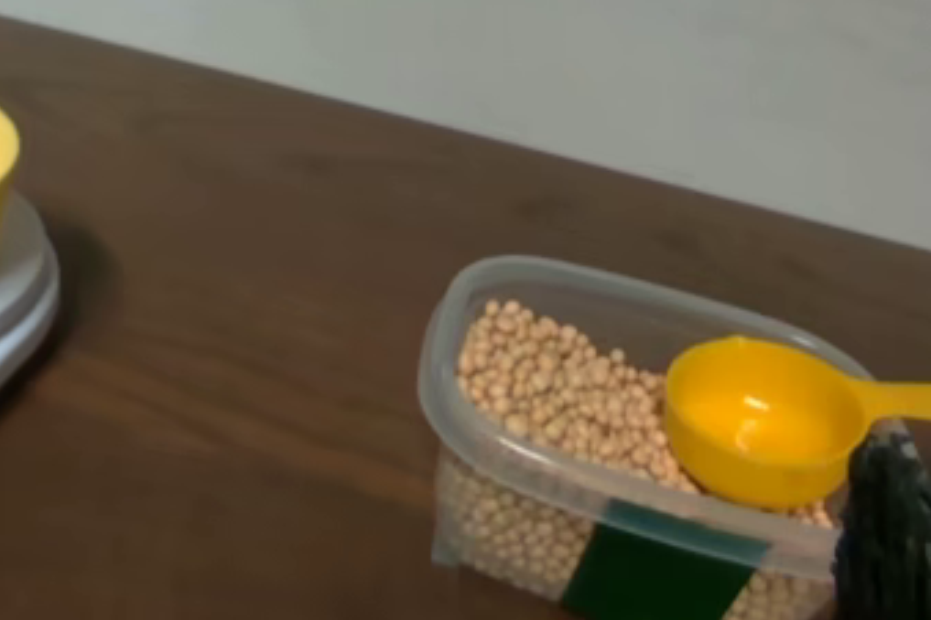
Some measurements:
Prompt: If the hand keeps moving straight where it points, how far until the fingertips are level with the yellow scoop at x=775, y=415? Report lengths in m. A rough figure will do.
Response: 0.19 metres

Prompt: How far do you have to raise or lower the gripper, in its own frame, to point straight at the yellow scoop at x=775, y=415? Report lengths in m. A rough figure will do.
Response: down by 0.12 metres

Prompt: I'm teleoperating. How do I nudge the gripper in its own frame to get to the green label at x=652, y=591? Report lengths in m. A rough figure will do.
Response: right by 0.08 metres / down by 0.14 metres / forward by 0.13 metres

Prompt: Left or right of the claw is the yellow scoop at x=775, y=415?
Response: right

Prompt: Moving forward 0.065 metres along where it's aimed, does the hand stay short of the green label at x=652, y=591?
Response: yes

